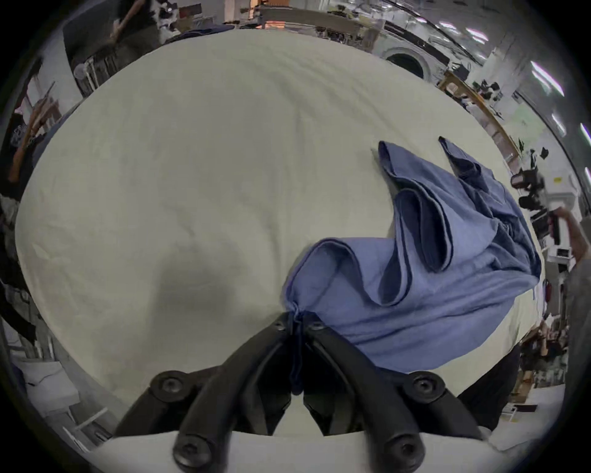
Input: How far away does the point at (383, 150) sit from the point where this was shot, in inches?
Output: 6.6 inches
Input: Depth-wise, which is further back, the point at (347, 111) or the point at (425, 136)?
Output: the point at (425, 136)
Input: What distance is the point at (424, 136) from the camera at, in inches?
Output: 8.0 inches
